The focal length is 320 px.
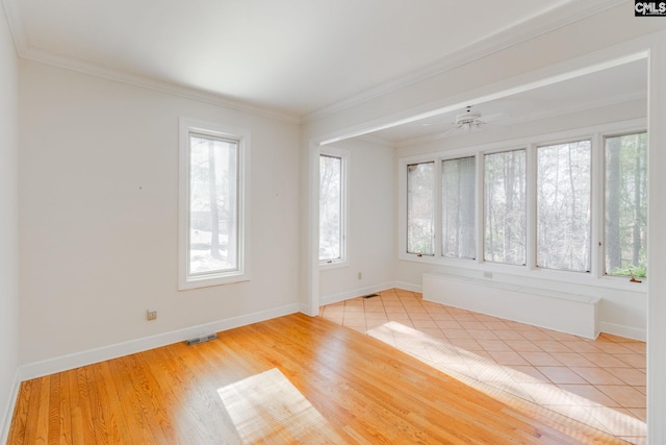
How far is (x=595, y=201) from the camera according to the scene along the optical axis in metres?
3.74

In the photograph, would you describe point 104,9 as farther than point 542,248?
No

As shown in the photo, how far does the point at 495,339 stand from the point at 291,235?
109 inches

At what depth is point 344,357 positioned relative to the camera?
3.03 meters

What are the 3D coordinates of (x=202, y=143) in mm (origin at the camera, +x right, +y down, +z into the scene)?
(-1513, -916, 3656)

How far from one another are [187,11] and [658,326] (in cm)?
342

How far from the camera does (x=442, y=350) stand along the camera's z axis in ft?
10.5

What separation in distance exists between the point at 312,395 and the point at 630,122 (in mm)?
4373

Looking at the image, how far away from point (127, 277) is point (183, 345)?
0.89m

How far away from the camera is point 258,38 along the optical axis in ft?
7.90

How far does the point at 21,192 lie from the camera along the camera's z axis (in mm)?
2529

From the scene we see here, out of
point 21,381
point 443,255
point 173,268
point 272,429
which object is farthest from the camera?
point 443,255

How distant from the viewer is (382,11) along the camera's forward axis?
2.12 metres

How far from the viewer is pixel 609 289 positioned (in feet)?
12.0

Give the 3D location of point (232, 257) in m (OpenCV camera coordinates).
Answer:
(-1.25, 0.44, 3.92)

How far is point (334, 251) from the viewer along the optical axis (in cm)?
509

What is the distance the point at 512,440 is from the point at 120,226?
3544mm

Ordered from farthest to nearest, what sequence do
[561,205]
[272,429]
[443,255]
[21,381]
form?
[443,255] > [561,205] > [21,381] > [272,429]

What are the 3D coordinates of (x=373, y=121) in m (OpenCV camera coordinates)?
(0.44, -1.10, 3.44)

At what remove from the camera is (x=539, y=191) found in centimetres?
426

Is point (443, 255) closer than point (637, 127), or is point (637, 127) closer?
point (637, 127)

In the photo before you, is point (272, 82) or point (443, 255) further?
point (443, 255)

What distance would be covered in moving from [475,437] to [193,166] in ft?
11.6
